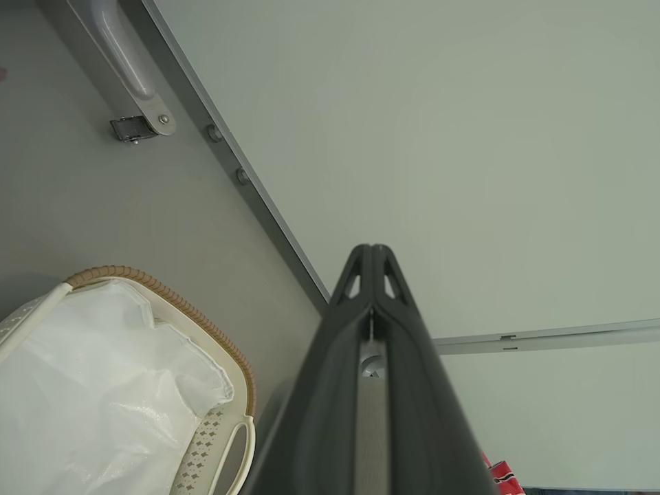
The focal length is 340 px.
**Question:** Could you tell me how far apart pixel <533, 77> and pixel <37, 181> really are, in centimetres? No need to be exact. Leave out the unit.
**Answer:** 67

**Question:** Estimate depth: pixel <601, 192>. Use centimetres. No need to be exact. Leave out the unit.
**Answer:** 51

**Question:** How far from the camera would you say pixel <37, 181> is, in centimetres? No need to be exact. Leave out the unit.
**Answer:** 43

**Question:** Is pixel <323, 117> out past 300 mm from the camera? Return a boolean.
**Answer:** True

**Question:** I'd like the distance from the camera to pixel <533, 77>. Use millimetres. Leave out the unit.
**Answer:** 441

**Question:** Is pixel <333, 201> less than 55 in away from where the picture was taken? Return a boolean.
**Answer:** True

